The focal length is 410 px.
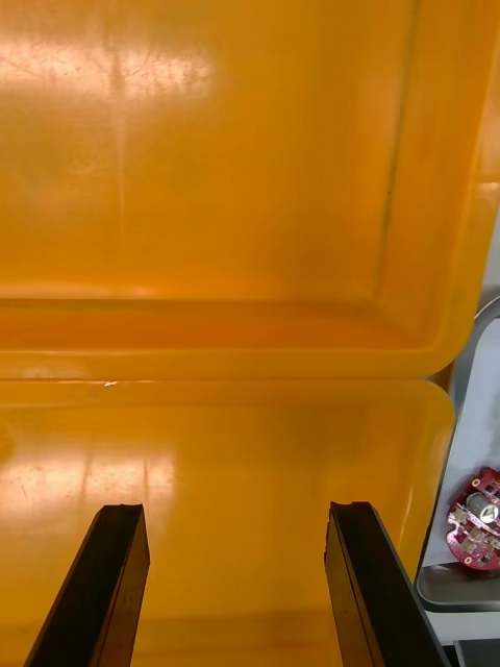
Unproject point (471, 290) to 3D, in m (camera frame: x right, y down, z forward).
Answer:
(0.107, -0.015, 0.187)

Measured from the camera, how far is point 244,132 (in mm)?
219

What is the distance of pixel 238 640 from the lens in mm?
340

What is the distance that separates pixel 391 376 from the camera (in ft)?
0.652

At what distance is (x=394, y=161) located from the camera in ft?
0.755

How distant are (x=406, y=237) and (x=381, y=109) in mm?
71

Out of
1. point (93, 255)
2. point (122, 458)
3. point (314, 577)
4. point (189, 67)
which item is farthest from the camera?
point (314, 577)

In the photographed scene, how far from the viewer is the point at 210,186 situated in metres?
0.226

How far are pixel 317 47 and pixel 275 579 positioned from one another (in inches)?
14.40

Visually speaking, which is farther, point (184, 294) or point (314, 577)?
point (314, 577)

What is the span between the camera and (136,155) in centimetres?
21.8

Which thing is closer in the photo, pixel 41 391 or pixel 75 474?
pixel 41 391

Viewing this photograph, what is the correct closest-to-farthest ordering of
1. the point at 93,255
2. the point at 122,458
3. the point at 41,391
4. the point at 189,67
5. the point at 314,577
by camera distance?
the point at 41,391
the point at 189,67
the point at 93,255
the point at 122,458
the point at 314,577

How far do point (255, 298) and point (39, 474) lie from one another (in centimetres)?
18.9

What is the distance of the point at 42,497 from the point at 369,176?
29.8 centimetres

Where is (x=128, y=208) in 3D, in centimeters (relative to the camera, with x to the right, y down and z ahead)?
(-6.2, -6.3, 22.6)

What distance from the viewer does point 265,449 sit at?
0.284 metres

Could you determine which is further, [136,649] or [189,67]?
[136,649]

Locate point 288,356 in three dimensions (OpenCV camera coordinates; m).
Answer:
(0.022, 0.016, 0.191)

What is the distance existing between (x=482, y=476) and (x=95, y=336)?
292mm

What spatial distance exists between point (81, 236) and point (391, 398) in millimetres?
187

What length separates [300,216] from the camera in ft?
0.773

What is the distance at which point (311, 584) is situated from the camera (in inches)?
12.95
